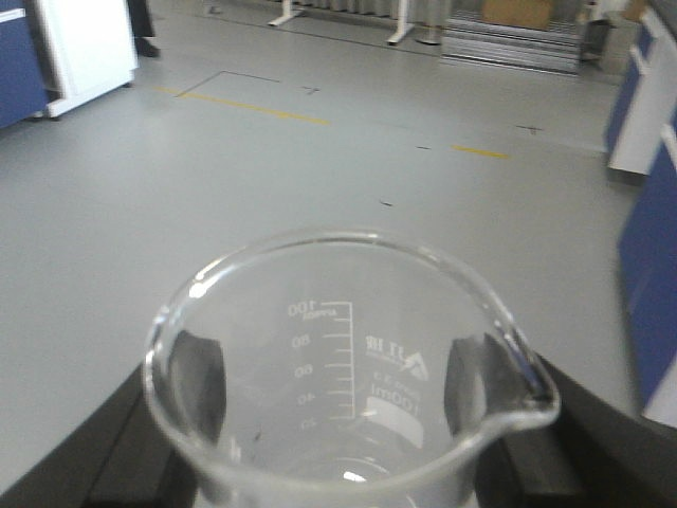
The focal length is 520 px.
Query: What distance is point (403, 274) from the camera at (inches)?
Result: about 5.3 inches
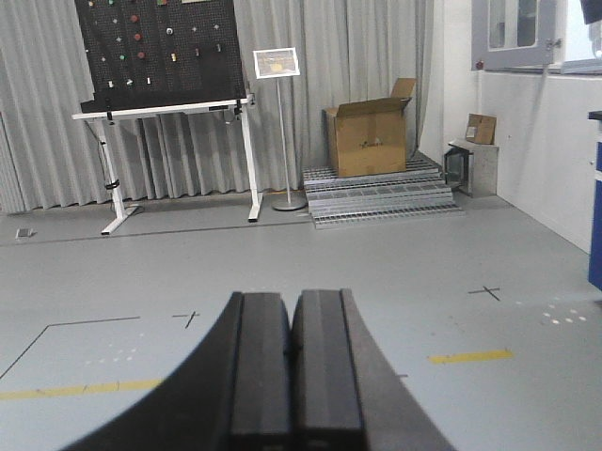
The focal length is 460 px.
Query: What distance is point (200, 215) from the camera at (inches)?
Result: about 136.3 inches
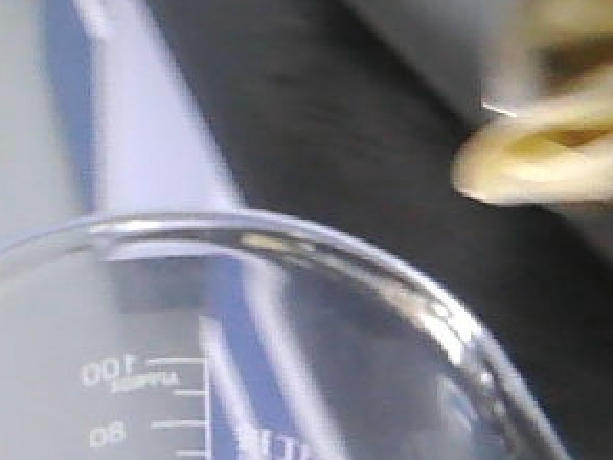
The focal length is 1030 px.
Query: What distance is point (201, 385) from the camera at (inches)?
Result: about 5.5 inches
